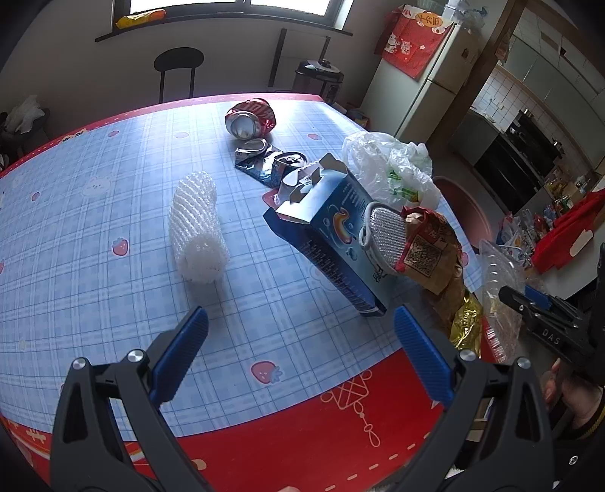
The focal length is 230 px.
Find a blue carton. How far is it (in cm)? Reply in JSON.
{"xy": [320, 221], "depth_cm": 22.1}
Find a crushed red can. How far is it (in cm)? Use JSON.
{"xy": [250, 118], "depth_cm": 35.2}
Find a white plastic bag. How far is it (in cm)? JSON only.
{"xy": [393, 171], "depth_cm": 34.6}
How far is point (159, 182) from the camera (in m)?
0.299
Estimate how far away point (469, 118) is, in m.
2.097
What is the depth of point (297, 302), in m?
0.258
